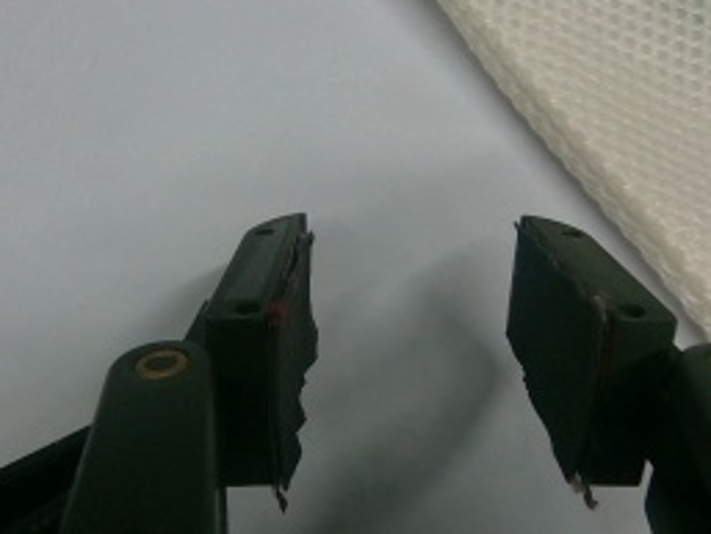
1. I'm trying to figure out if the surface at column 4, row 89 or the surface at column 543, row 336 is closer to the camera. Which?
surface at column 543, row 336
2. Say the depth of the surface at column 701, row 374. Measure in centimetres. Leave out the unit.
7
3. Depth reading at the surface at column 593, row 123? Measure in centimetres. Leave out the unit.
13
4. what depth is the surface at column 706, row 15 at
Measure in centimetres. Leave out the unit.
14
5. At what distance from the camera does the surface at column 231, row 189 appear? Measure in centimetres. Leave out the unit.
13
